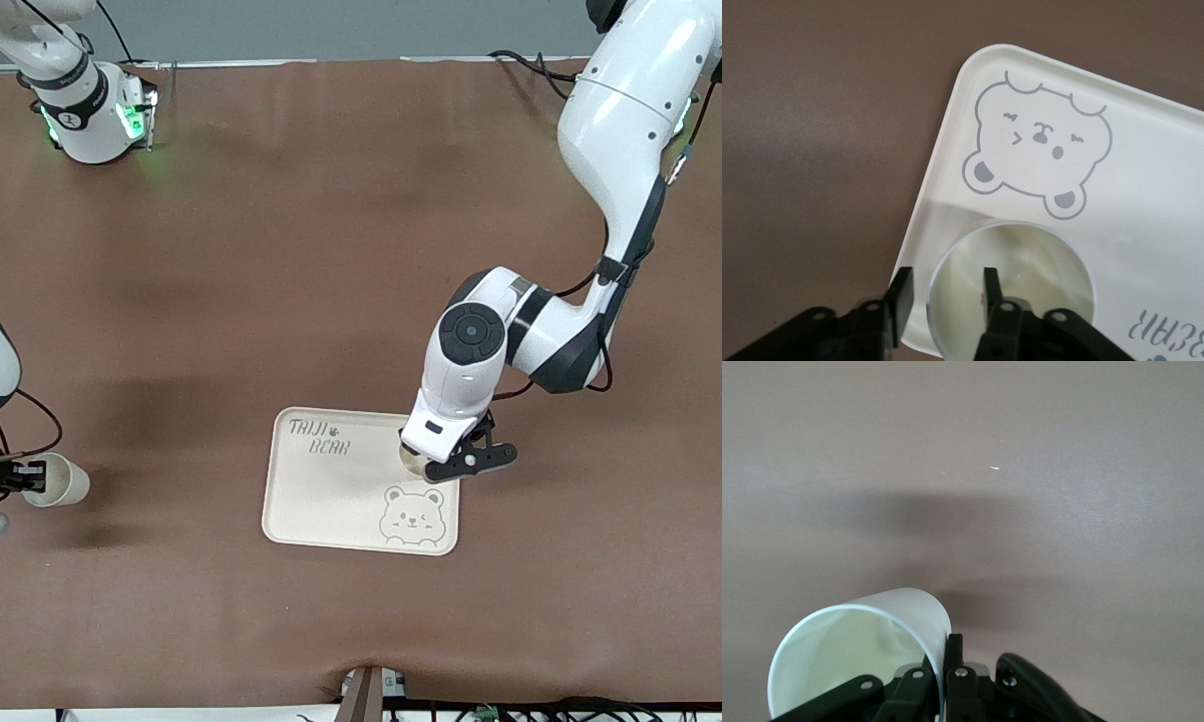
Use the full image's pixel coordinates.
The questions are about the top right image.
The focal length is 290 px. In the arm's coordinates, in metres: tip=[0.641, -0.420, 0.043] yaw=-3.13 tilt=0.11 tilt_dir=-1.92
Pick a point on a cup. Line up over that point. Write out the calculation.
Cup: at (1023, 263)
Spot straight below the gripper: (946, 294)
Gap right in the image ≈ 0.052 m
Gap up in the image ≈ 0.006 m
Image right, in the arm's axes = (cos(yaw), sin(yaw)) = (cos(-3.13), sin(-3.13)) = (-1.000, -0.012)
Image up, in the arm's axes = (-sin(yaw), cos(yaw)) = (0.012, -1.000)
Move = gap right · image right + gap up · image up = 0.052 · (-1.000, -0.012) + 0.006 · (0.012, -1.000) = (-0.052, -0.007) m
Target = tip + move = (0.641, -0.420) + (-0.052, -0.007) = (0.589, -0.427) m
Length of the move = √((-0.052)² + (-0.007)²) = 0.052 m
Lined up to begin with (within 0.02 m)? 0.052 ≥ 0.02, so no
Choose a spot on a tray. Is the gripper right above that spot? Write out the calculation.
Tray: at (1144, 211)
Spot straight below the gripper: (946, 294)
Gap right in the image ≈ 0.145 m
Gap up in the image ≈ 0.039 m
Image right, in the arm's axes = (cos(yaw), sin(yaw)) = (cos(-3.13), sin(-3.13)) = (-1.000, -0.012)
Image up, in the arm's axes = (-sin(yaw), cos(yaw)) = (0.012, -1.000)
Move = gap right · image right + gap up · image up = 0.145 · (-1.000, -0.012) + 0.039 · (0.012, -1.000) = (-0.145, -0.041) m
Target = tip + move = (0.641, -0.420) + (-0.145, -0.041) = (0.496, -0.461) m
Length of the move = √((-0.145)² + (-0.041)²) = 0.151 m
Lined up (within 0.02 m)? 0.151 ≥ 0.02, so no
